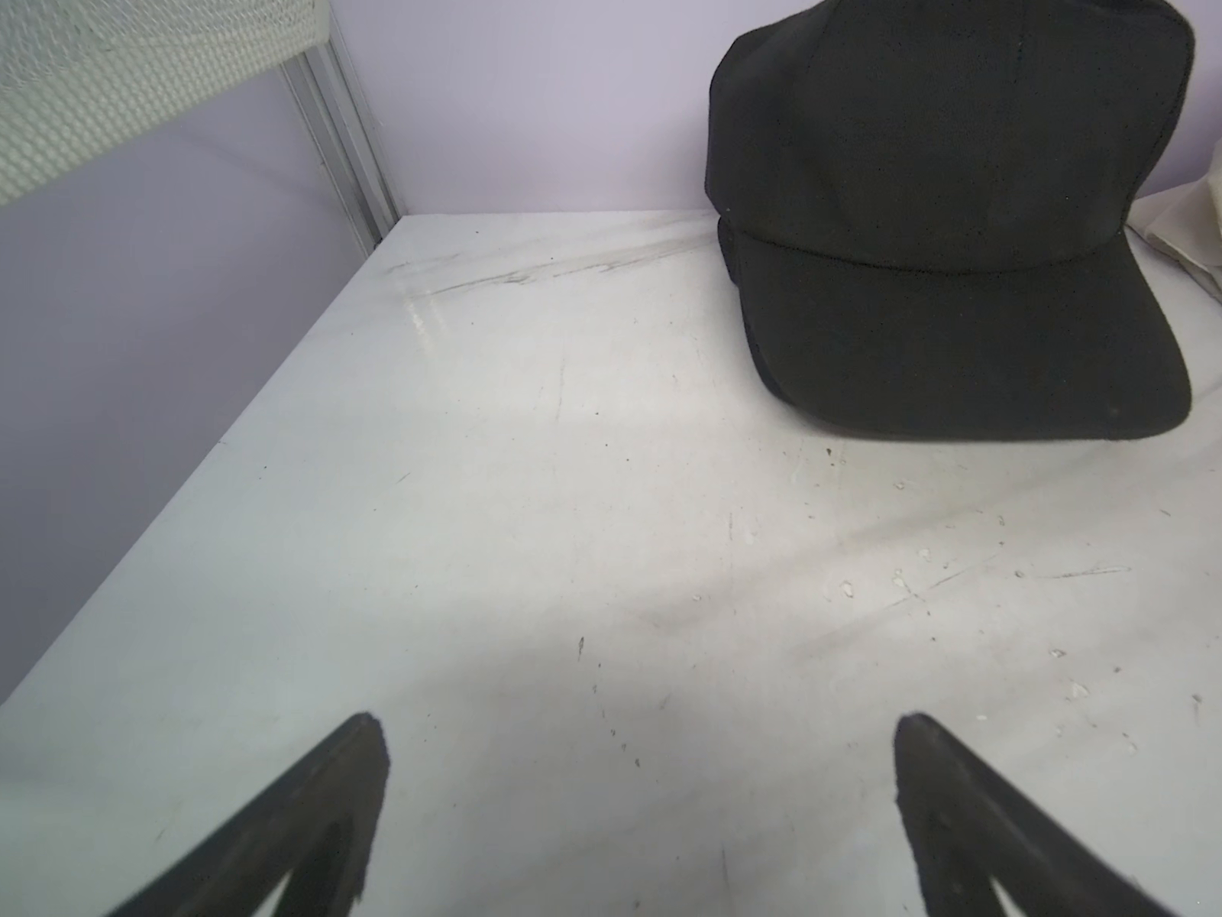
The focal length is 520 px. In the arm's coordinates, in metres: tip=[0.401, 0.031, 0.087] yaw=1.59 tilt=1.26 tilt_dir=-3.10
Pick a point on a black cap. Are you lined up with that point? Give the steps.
Black cap: pixel (935, 141)
Where the gripper would land, going straight down: (667, 832)
Error right in the image ≈ 0.116 m
Error up in the image ≈ 0.188 m
Image right, in the arm's axes = (cos(yaw), sin(yaw)) = (cos(1.59), sin(1.59)) = (-0.019, 1.000)
Image up, in the arm's axes = (-sin(yaw), cos(yaw)) = (-1.000, -0.019)
Move = error right × image right + error up × image up = 0.116 × (-0.019, 1.000) + 0.188 × (-1.000, -0.019) = (-0.190, 0.112) m
Goal = tip + move = (0.401, 0.031) + (-0.190, 0.112) = (0.211, 0.143) m
Distance to move = √((-0.190)² + 0.112²) = 0.221 m
Lined up (within 0.02 m)? 0.221 ≥ 0.02, so no
